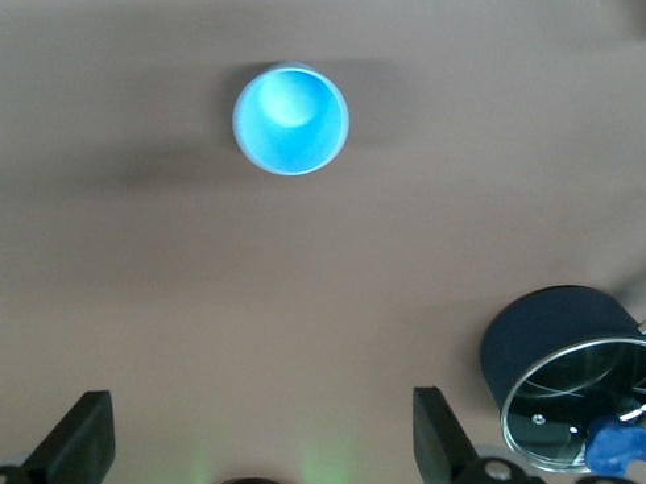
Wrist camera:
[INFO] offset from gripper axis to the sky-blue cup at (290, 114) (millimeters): 7 to the right and 108 up
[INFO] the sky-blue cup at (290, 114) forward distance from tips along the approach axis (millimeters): 278
